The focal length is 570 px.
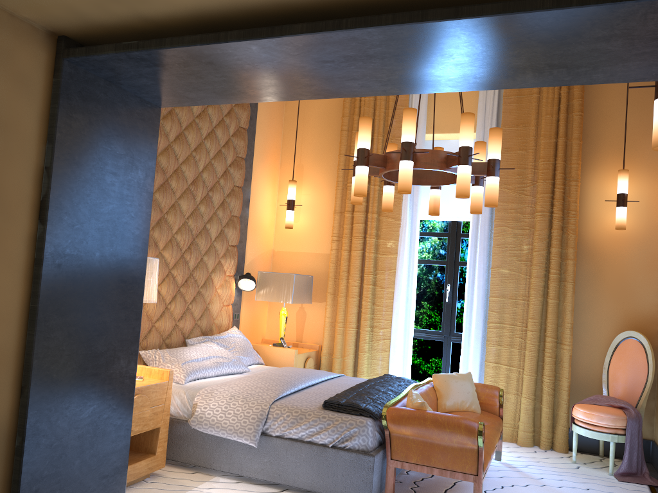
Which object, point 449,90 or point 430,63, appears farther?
point 449,90

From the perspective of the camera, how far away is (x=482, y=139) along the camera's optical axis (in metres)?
5.66

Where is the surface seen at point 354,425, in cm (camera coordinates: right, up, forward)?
(16, -103, 351)

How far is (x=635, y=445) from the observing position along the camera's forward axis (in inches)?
178

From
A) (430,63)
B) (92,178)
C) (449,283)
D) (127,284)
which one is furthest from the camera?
(449,283)

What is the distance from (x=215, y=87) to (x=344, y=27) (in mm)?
800

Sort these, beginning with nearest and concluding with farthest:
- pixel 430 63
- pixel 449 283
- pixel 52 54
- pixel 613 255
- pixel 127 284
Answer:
pixel 430 63
pixel 52 54
pixel 127 284
pixel 613 255
pixel 449 283

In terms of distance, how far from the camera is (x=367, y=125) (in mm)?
3805

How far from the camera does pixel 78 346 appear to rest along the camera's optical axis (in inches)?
90.3

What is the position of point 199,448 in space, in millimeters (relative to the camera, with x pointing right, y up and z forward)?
(-874, -1283, 3844)

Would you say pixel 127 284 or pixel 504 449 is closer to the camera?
pixel 127 284

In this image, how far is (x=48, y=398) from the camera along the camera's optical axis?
2.17m

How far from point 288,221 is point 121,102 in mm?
3811

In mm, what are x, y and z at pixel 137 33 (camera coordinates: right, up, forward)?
(-698, 824, 2080)

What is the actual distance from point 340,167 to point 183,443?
3.32 m

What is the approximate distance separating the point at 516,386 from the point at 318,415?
252cm

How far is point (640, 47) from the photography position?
1.69 m

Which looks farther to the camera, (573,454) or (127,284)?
(573,454)

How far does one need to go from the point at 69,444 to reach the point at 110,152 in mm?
1203

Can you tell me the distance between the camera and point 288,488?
3677 millimetres

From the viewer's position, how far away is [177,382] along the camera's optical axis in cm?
417

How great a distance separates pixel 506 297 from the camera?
5431 millimetres

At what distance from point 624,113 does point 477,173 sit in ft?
7.82
